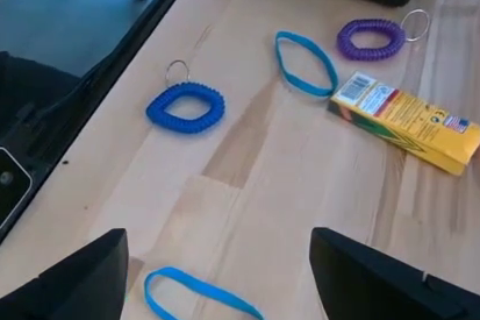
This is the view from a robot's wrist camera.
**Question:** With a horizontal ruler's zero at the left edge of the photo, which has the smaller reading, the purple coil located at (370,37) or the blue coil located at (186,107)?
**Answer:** The blue coil.

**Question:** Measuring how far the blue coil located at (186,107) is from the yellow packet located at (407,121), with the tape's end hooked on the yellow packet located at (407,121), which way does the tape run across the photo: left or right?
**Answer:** Left.

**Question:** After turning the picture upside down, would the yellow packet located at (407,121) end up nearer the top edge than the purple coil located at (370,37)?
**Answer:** Yes.

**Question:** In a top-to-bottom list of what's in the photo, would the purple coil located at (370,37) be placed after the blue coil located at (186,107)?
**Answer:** No.

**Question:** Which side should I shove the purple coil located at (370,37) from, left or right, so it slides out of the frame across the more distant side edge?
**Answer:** Right.

